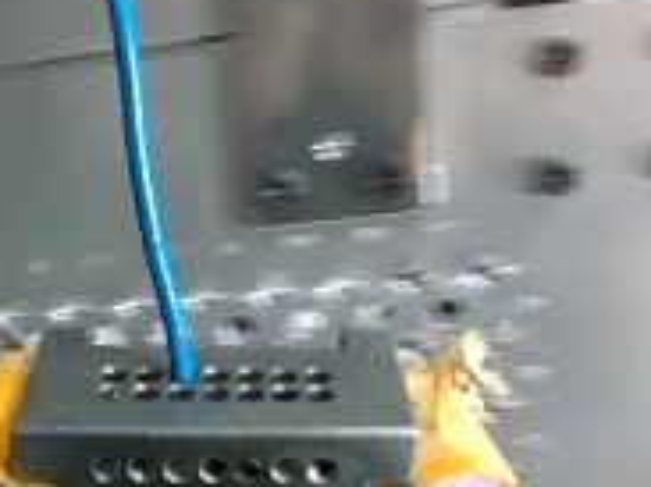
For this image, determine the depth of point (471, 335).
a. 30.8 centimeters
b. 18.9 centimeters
a. 30.8 centimeters
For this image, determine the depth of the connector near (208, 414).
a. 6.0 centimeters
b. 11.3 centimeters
b. 11.3 centimeters
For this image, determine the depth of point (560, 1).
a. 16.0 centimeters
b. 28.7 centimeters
b. 28.7 centimeters
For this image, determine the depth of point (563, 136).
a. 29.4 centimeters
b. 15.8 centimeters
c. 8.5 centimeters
a. 29.4 centimeters
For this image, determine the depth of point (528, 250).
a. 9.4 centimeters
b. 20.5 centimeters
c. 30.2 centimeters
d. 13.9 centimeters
c. 30.2 centimeters
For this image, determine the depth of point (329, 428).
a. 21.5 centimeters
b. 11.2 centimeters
b. 11.2 centimeters
